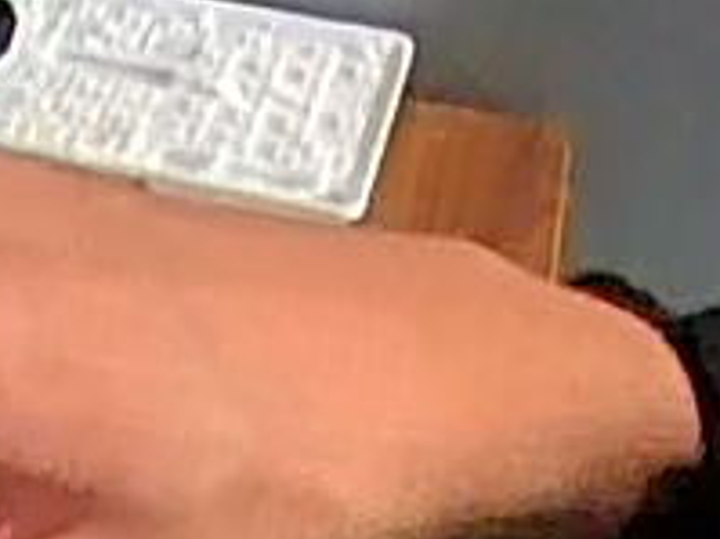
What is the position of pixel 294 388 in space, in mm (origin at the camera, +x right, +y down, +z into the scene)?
(-10, 18, 304)

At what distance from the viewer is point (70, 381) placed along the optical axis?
273mm

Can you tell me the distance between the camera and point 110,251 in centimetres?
28.8

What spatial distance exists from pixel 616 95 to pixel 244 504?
0.584 metres

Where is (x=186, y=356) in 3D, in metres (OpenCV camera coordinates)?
(-0.025, 0.012, 0.290)

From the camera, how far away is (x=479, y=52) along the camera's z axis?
909 millimetres

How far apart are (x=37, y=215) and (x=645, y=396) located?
4.73 inches

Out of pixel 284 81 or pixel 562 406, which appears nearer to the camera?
pixel 562 406

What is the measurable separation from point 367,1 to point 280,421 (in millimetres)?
599

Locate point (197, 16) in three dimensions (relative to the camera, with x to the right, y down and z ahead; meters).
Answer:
(-0.066, -0.104, 0.833)

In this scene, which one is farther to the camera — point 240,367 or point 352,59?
point 352,59

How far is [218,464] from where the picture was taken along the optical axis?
28.9cm

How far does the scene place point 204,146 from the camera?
767mm

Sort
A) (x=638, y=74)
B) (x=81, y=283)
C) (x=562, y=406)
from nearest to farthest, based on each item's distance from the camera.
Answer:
(x=81, y=283), (x=562, y=406), (x=638, y=74)

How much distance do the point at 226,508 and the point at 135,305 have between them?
31mm

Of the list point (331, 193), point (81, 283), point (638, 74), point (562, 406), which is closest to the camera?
point (81, 283)

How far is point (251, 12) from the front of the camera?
0.834 m

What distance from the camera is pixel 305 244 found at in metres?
0.331

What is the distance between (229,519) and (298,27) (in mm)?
557

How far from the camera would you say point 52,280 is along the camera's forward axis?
0.905 ft

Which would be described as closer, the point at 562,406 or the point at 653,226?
the point at 562,406

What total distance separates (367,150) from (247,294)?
0.484 meters

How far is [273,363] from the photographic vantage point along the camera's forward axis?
30.3 cm
